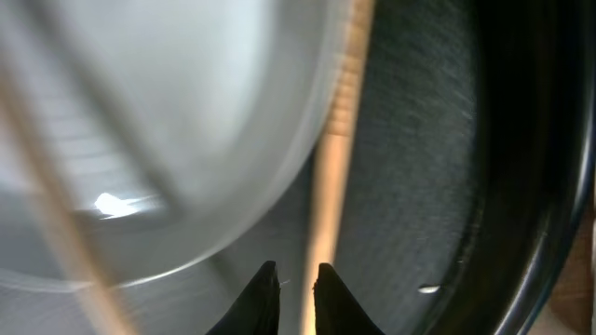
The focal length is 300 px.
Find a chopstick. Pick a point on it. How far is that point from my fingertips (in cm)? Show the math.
Where the fingertips would meet: at (294, 277), depth ≈ 9.5 cm
Chopstick: at (333, 150), depth ≈ 9.8 cm
Ahead = object depth - fingertip depth = 9.8 - 9.5 = 0.3 cm
Right of the fingertips ≈ 1.3 cm
Down from the fingertips ≈ -4.0 cm
Straight-line distance = √(ahead² + right² + down²) = √(0.3² + 1.3² + (-4.0)²) = 4.2 cm
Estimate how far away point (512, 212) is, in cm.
9.7
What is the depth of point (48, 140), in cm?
10.7
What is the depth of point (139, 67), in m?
0.096
